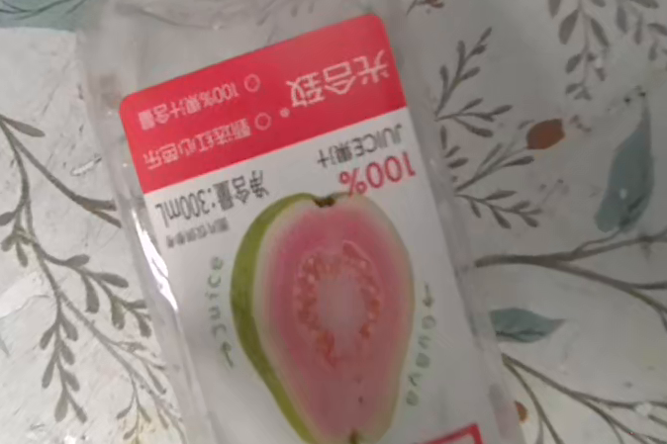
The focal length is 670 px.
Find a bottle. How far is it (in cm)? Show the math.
Position in the image: (267, 138)
Opposite edges: (181, 411), (487, 323)
Size in pixels = sqrt((487 - 181)^2 + (411 - 323)^2) = 318 px
Physical size: about 6.1 cm
Distance = focal length * physical size / size in pixels = 670 * 6.1 / 318 = 12.9 cm
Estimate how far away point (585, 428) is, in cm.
17.1
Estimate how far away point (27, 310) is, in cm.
16.8
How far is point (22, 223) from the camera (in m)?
0.168
